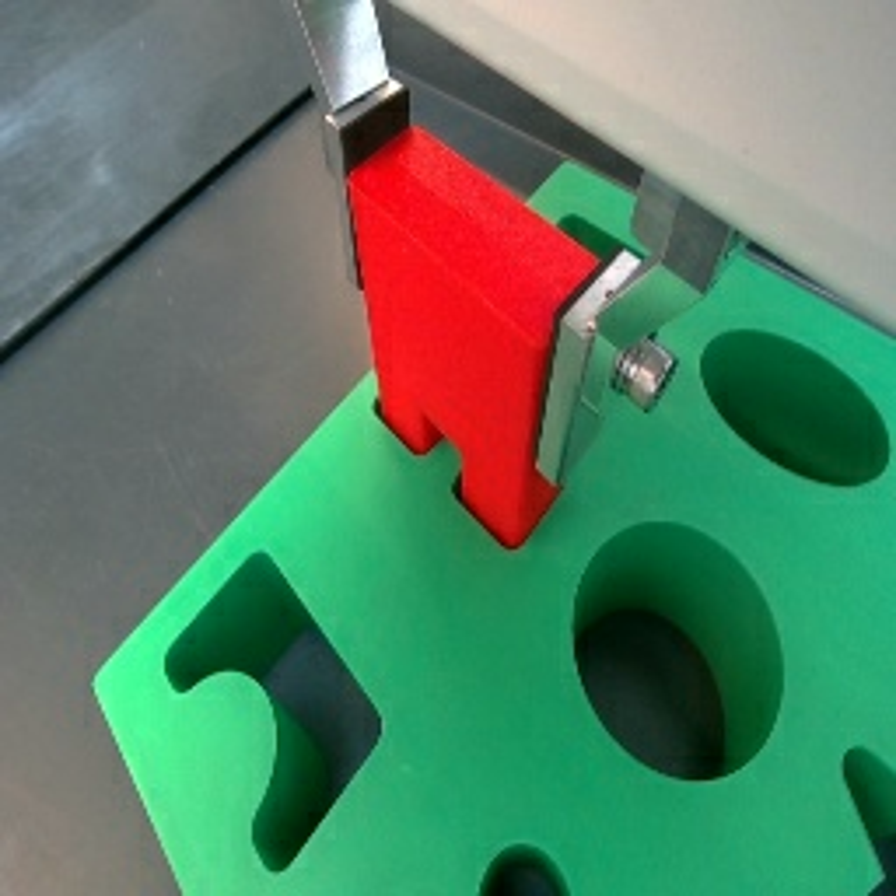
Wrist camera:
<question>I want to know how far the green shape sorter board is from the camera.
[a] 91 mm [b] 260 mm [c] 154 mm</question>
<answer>[c]</answer>
